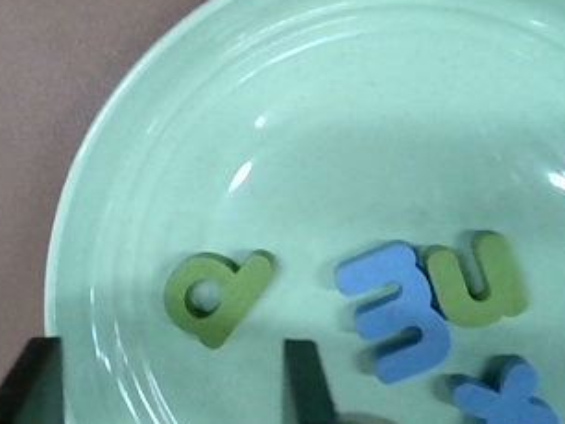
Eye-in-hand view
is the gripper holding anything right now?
nothing, looks empty
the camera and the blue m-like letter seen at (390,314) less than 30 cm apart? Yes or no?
yes
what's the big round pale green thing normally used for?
serving or holding food
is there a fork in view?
no, no fork
